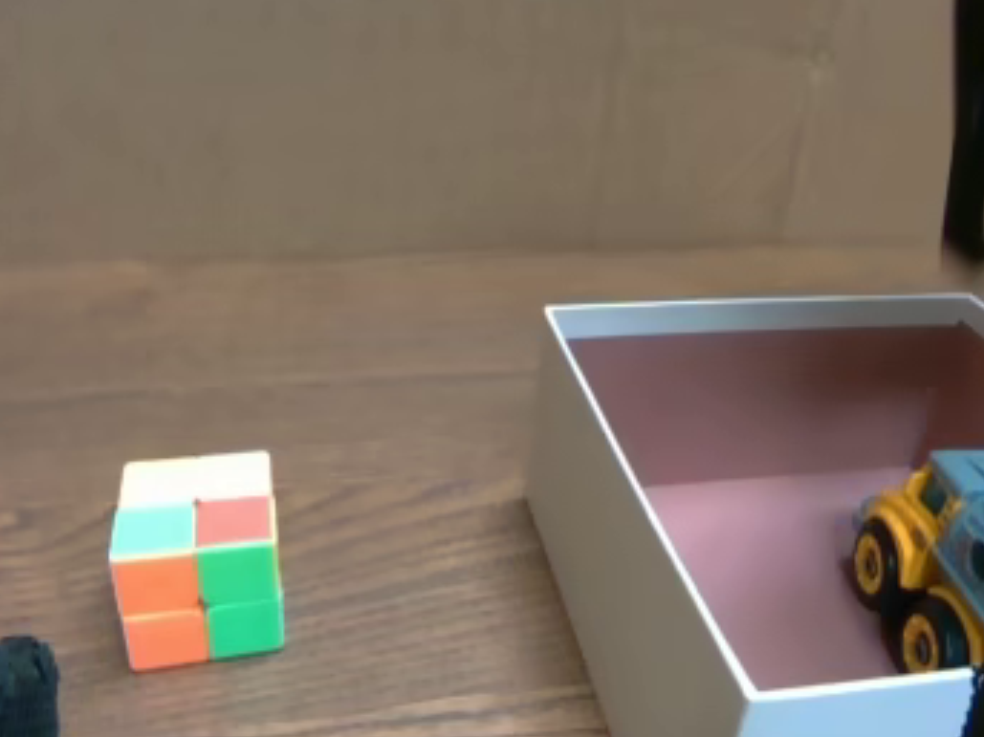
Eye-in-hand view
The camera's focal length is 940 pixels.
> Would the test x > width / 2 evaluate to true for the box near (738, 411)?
Yes
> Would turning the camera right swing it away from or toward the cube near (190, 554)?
Away from
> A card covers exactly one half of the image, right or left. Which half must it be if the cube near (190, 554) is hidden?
Left
